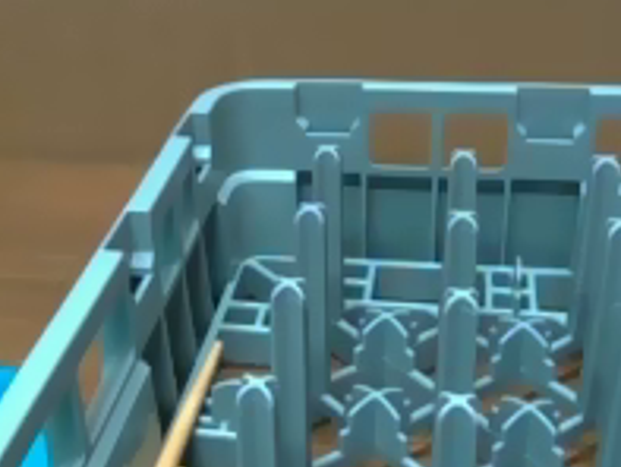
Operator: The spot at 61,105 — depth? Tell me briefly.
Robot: Around 638 millimetres.
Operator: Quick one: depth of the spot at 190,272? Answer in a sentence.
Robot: The depth is 410 millimetres.
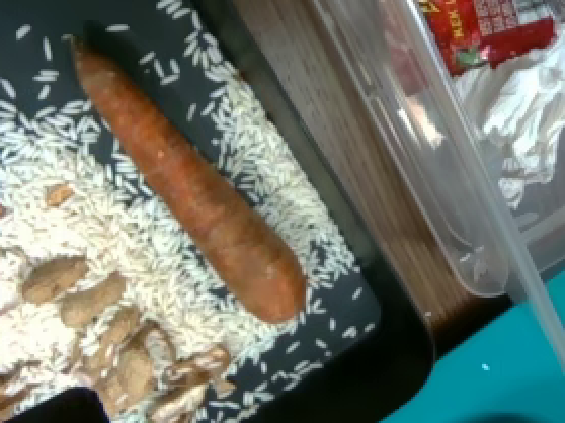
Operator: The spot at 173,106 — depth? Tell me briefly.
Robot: Around 254 millimetres.
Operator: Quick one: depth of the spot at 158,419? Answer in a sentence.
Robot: The depth is 297 millimetres.
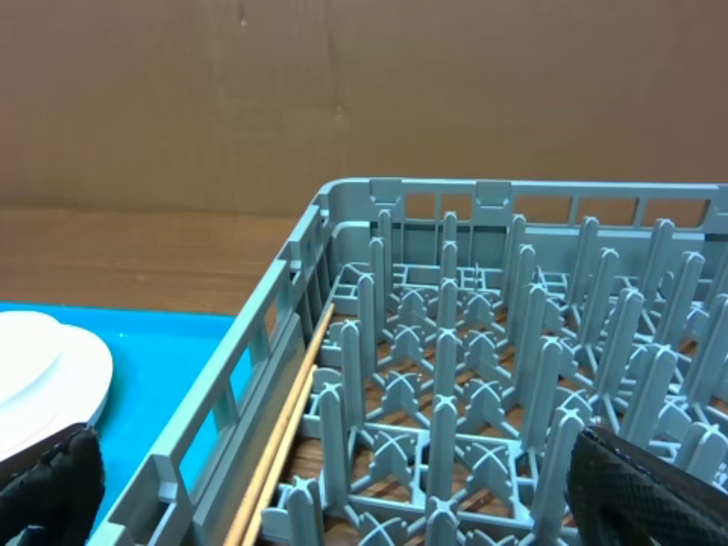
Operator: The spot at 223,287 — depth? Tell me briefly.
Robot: Around 493 millimetres.
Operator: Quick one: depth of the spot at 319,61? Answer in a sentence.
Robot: The depth is 546 millimetres.
